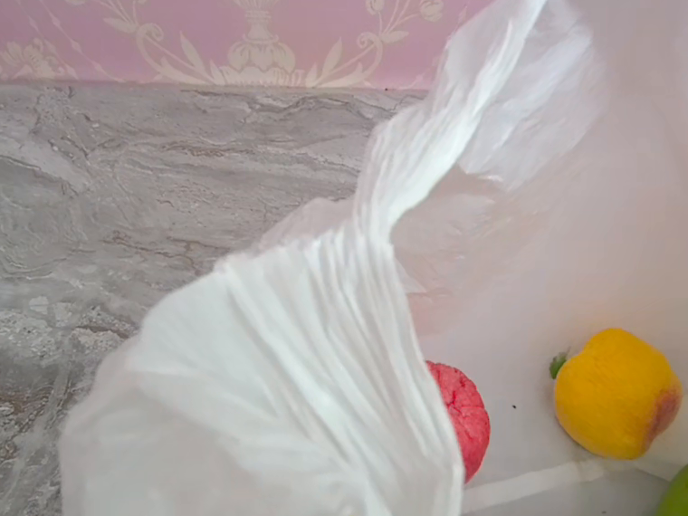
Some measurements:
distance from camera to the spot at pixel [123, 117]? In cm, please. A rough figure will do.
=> 57
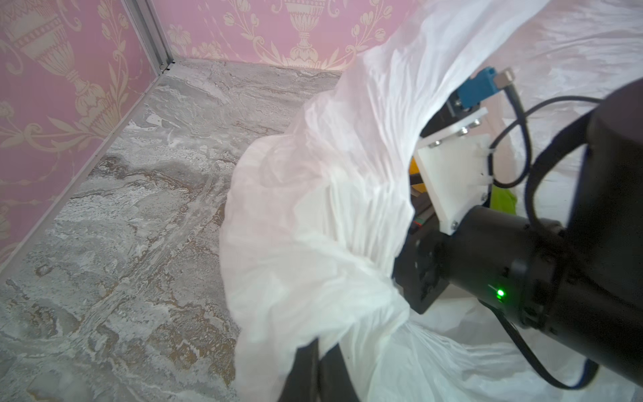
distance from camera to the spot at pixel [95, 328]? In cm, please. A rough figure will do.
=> 21
